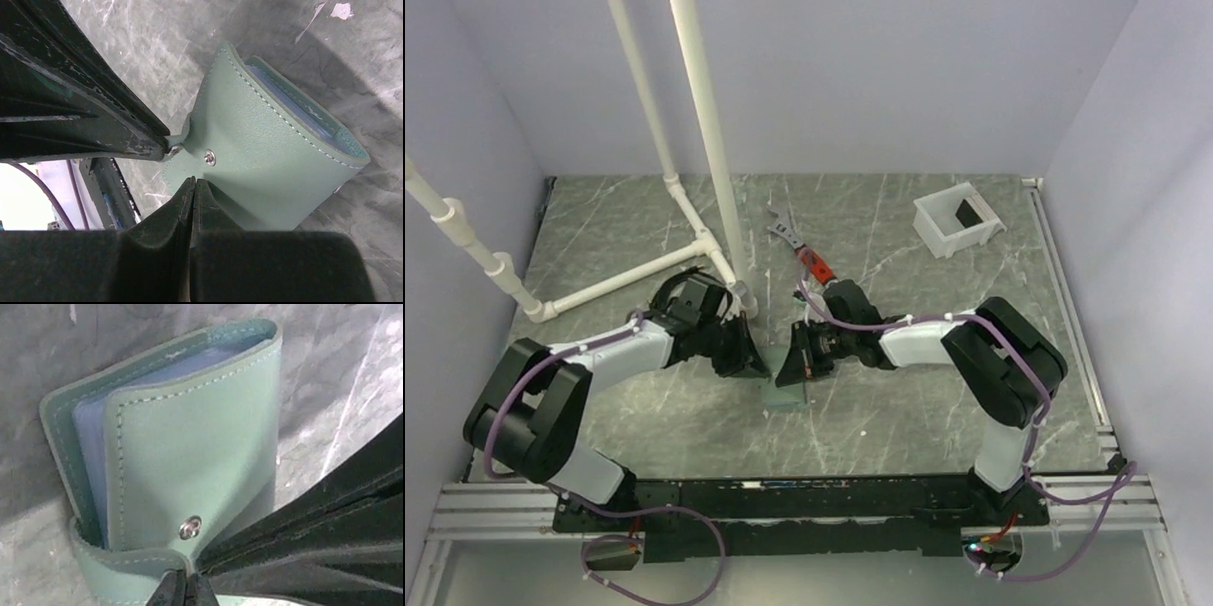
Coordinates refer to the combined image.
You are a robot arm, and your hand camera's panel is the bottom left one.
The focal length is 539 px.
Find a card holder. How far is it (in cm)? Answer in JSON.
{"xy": [178, 432], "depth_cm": 14.2}
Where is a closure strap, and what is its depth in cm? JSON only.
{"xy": [117, 559], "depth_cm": 15.2}
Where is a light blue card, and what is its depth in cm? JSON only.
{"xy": [86, 435], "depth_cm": 14.7}
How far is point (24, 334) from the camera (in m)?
0.13
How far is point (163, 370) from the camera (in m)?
0.16
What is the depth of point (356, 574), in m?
0.16
